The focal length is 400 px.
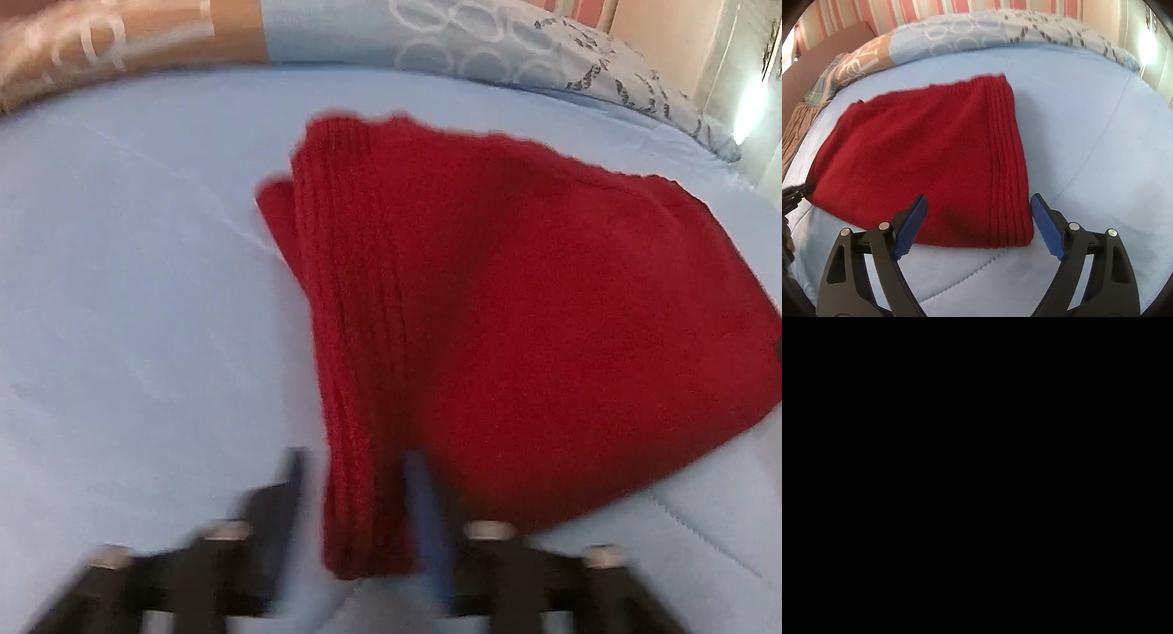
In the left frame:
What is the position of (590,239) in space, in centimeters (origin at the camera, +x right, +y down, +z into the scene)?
(11.6, -4.7, 20.8)

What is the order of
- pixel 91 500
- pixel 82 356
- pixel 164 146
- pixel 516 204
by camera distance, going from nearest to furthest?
pixel 91 500 < pixel 82 356 < pixel 516 204 < pixel 164 146

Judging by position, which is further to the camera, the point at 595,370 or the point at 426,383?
the point at 595,370

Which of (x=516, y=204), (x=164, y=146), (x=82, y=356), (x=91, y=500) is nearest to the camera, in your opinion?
(x=91, y=500)

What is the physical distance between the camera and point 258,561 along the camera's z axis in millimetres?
65

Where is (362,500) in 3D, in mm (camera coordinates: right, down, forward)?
(-8, 54, 107)

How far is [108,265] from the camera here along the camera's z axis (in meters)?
0.193

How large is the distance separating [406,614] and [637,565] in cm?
11.0

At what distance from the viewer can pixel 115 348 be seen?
158mm

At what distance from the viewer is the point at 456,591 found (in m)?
0.061

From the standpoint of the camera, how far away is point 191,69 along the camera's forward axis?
483 millimetres

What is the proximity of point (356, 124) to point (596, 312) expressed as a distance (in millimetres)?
185

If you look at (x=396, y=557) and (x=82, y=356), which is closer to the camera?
(x=396, y=557)

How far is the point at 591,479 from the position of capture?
5.38 inches

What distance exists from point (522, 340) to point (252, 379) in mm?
117

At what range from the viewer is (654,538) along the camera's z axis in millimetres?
136

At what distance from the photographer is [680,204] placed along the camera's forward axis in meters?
0.299

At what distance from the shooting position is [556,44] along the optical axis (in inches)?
21.17

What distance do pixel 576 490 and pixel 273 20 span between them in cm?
63.4

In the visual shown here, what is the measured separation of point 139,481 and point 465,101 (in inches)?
20.78

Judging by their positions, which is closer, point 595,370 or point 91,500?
point 91,500

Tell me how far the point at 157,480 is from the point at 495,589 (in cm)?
12.8

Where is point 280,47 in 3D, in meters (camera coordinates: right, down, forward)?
(-0.151, -0.408, 0.474)
